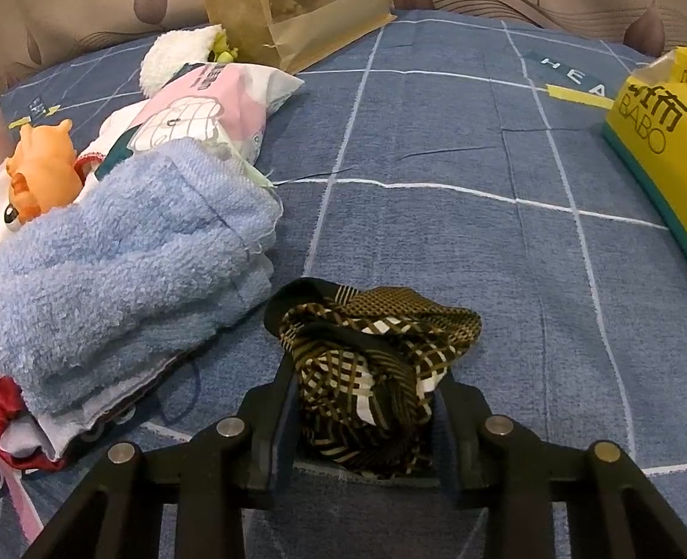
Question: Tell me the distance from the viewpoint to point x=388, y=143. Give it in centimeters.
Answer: 18.8 centimeters

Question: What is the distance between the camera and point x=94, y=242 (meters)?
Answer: 0.098 meters

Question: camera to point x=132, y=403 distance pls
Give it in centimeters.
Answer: 11.8 centimeters

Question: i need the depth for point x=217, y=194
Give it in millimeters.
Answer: 113 millimeters

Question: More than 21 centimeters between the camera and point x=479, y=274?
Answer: no

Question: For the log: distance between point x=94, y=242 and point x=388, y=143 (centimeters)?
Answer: 15.0 centimeters

